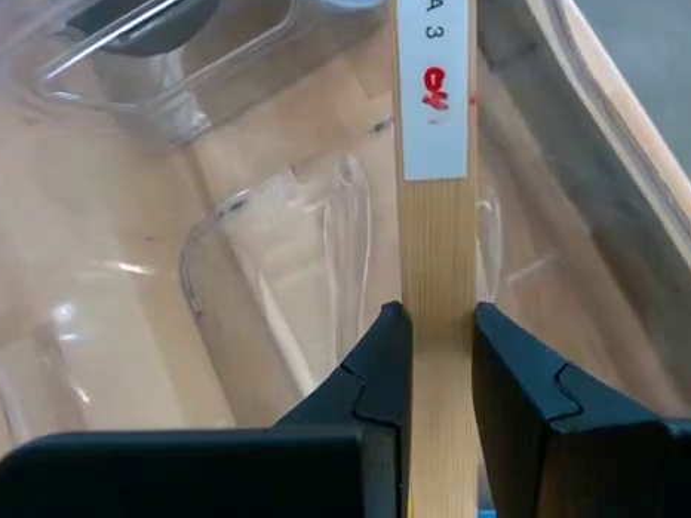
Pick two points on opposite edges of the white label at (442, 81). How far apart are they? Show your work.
Actual size ≈ 1.2 cm
Endpoints: (399, 82), (468, 81)
Apparent size = √((468 − 399)² + (82 − 81)²) = 69 px
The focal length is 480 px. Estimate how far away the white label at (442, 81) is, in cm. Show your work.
Distance from the camera = focal length × actual size / apparent size = 480 × 1.2 / 69 = 8.3 cm
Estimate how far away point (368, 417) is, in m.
0.06
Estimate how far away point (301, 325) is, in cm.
19.9
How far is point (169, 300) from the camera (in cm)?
20.8
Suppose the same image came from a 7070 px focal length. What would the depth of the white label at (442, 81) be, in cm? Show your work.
Distance from the camera = focal length × actual size / apparent size = 7070 × 1.2 / 69 = 123.0 cm
